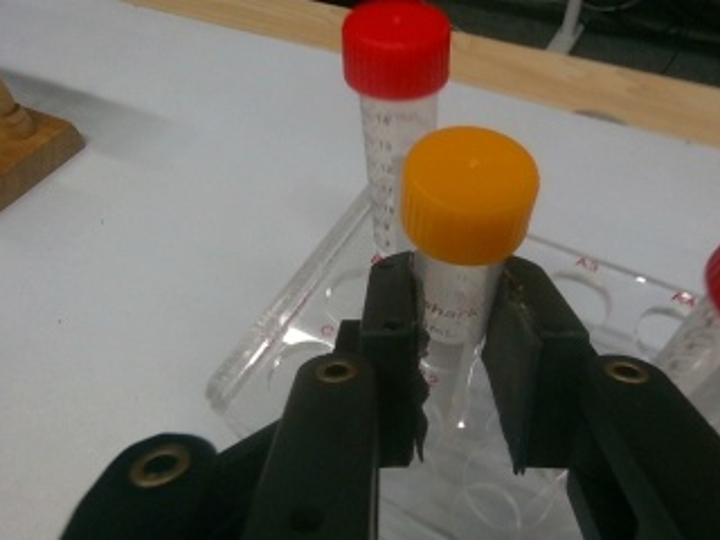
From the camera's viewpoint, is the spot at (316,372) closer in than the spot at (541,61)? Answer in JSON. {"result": true}
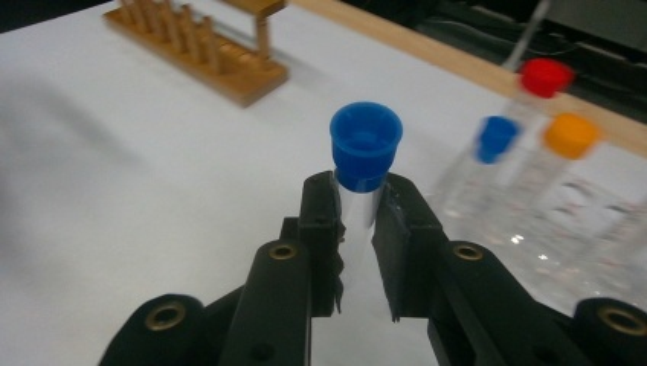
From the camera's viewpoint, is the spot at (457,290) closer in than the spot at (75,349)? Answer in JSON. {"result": true}
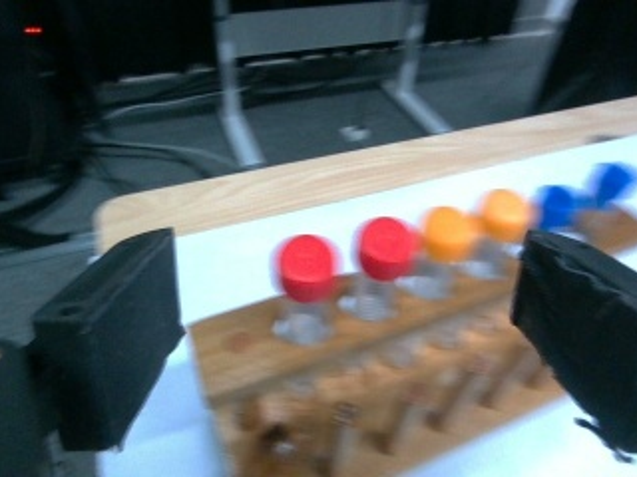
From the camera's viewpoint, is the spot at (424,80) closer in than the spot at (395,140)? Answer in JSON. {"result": false}
